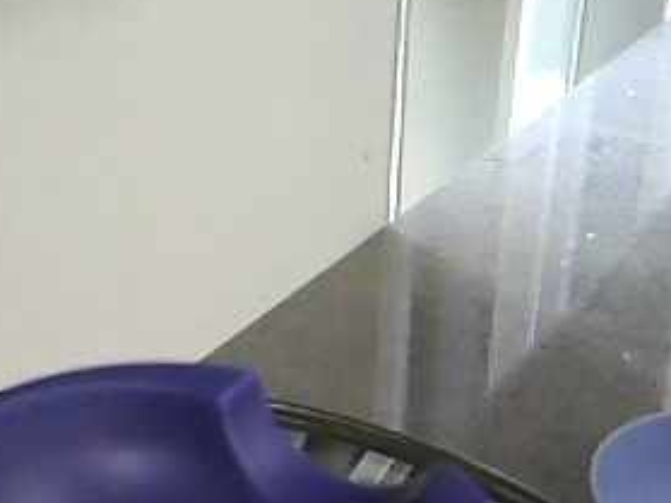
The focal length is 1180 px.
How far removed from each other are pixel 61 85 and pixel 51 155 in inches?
1.24

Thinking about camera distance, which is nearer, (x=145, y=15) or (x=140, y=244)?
(x=145, y=15)

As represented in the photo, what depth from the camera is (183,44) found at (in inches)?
23.34

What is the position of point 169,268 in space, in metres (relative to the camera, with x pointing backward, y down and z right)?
(-0.638, 0.009, -0.090)

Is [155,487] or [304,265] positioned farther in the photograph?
[304,265]

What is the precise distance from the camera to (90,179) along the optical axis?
1.820 ft

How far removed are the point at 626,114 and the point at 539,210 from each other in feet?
0.807

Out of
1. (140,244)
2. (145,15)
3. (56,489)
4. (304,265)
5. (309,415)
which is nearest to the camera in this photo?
(56,489)

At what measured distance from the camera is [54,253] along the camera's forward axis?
544 millimetres

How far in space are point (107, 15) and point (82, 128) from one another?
0.173 ft

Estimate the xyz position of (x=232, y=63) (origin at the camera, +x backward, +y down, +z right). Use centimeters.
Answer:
(-63.8, -10.1, -5.6)

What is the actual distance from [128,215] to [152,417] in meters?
0.494

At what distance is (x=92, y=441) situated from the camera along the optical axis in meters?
0.103

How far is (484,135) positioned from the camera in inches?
68.71

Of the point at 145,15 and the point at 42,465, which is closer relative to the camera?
the point at 42,465

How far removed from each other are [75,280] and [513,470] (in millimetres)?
244

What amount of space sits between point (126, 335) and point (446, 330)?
0.716ft

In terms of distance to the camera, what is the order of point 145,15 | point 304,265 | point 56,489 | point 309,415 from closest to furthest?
point 56,489 < point 309,415 < point 145,15 < point 304,265

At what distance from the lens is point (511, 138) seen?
1055mm

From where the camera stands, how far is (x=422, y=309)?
768 mm

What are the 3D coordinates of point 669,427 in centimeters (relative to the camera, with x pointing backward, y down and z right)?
(-55.9, 7.9, 14.9)

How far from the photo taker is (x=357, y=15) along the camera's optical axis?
0.751 metres

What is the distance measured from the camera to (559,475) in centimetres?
62.0
